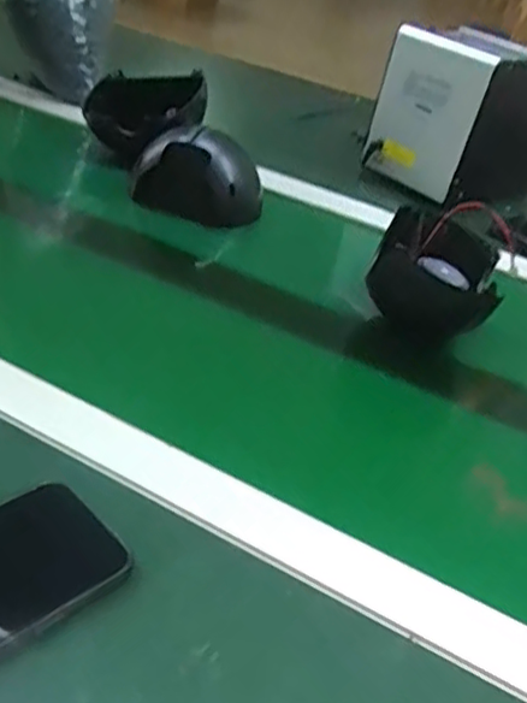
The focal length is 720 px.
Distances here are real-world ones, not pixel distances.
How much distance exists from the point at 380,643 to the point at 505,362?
0.767m

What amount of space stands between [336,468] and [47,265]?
62.0cm

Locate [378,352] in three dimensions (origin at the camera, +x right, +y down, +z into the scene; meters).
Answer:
(0.098, 0.002, 0.642)

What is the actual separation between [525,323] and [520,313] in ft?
0.057

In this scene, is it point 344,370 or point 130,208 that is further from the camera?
point 130,208

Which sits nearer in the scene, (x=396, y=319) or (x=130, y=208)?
(x=396, y=319)

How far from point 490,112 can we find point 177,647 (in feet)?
2.089

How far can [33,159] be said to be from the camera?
3.457 feet

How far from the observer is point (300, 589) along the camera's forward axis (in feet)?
1.183

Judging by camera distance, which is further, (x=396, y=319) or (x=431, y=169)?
(x=431, y=169)

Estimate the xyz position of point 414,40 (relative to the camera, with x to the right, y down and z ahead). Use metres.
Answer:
(0.147, -0.303, 0.777)

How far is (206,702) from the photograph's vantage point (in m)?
0.301

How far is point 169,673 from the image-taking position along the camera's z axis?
0.305m

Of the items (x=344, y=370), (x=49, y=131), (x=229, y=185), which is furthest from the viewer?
(x=49, y=131)

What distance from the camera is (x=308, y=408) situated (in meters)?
0.638

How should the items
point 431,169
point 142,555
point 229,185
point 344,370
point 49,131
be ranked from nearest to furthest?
point 142,555, point 344,370, point 229,185, point 431,169, point 49,131

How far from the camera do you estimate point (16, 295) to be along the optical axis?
3.666 feet

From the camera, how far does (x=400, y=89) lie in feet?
2.641

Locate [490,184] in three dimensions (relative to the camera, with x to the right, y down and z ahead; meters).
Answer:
(0.248, -0.180, 0.854)

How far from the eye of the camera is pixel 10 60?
99.3 centimetres

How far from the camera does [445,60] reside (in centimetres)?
75.7

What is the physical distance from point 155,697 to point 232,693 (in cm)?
3.5

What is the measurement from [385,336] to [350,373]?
5.6cm
